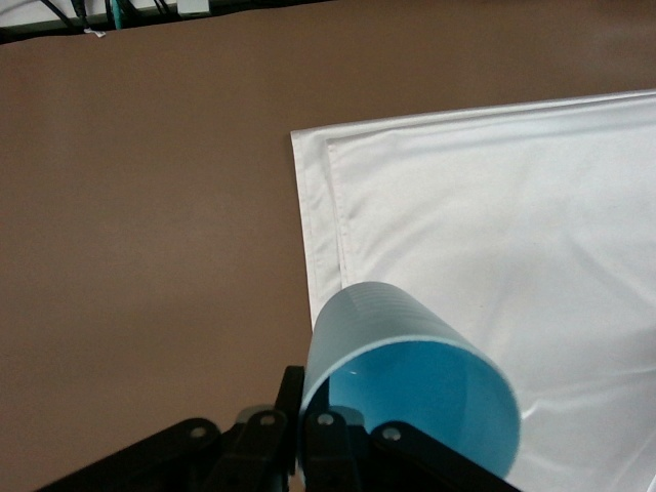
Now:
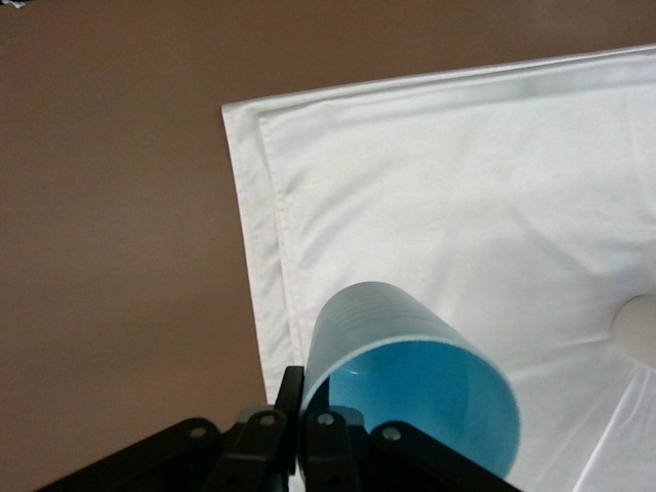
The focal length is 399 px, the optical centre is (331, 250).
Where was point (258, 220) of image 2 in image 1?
[321, 244]
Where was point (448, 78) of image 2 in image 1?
[508, 111]
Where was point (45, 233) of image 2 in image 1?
[111, 250]
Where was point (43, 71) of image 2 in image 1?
[119, 96]
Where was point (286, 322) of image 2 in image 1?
hidden
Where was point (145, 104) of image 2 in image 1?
[215, 128]
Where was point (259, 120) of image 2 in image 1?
[328, 147]
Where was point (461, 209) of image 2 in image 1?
[519, 237]
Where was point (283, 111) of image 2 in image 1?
[350, 139]
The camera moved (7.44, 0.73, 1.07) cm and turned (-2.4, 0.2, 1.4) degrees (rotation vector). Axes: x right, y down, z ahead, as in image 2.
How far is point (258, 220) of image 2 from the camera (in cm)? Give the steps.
Match in image 1: (321, 244)
Lens distortion: small
Without the rotation = (321, 244) rotated by (2.4, -0.2, -1.4) degrees = (319, 228)
Disparity in x = 319 − 258 = 61 px
Pixels from centre = 319 − 331 = -12 px
Depth = (focal length × move right − pixels from centre × move ahead) ÷ disparity = (399 × 7.44 − (-12) × 1.07) ÷ 61 = (2968.56 − (-12.84)) ÷ 61 = 2981.4 ÷ 61 = 48.9 cm
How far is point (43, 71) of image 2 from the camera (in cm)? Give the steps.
Match in image 1: (119, 96)
Lens distortion: small
Without the rotation = (119, 96) rotated by (2.4, -0.2, -1.4) degrees = (110, 82)
Disparity in x = 110 − 43 = 67 px
Pixels from centre = 110 − 331 = -221 px
Depth = (focal length × move right − pixels from centre × move ahead) ÷ disparity = (399 × 7.44 − (-221) × 1.07) ÷ 67 = (2968.56 − (-236.47)) ÷ 67 = 3205.03 ÷ 67 = 47.8 cm
